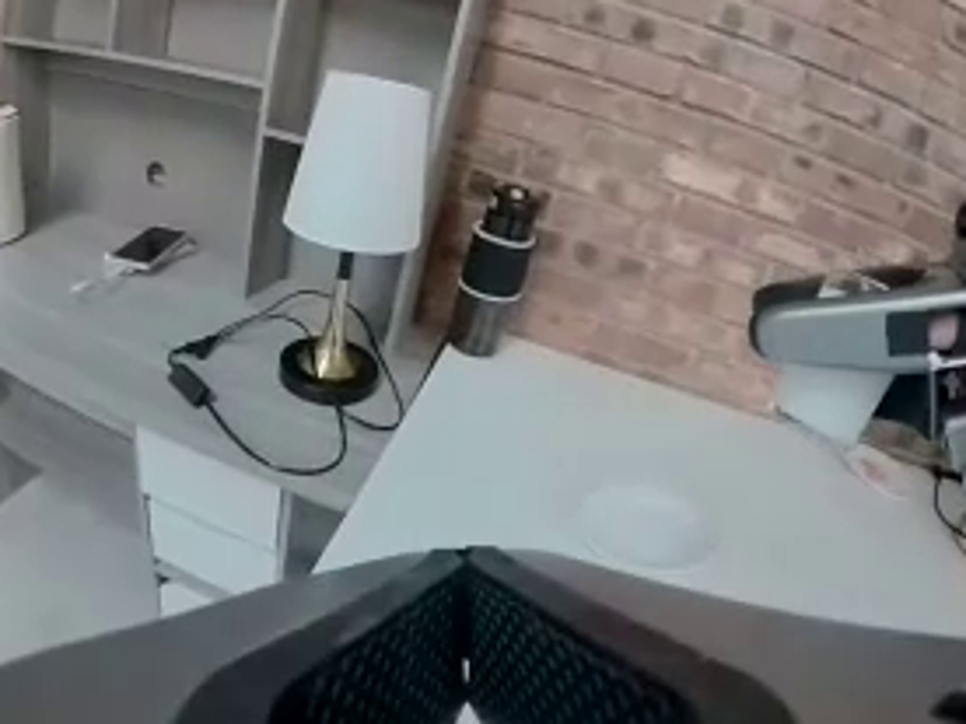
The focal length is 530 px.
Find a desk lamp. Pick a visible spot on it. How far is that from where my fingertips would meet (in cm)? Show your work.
Where the fingertips would meet: at (499, 543), depth ≈ 11.0 cm
Desk lamp: at (362, 180), depth ≈ 53.2 cm
Ahead = object depth − fingertip depth = 53.2 − 11.0 = 42.2 cm
Right of the fingertips ≈ -11.2 cm
Down from the fingertips ≈ -17.8 cm
Distance = √(ahead² + right² + down²) = √(42.2² + (-11.2)² + (-17.8)²) = 47.1 cm
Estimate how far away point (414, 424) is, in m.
0.61
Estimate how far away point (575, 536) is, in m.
0.52
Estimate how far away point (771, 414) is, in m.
0.85
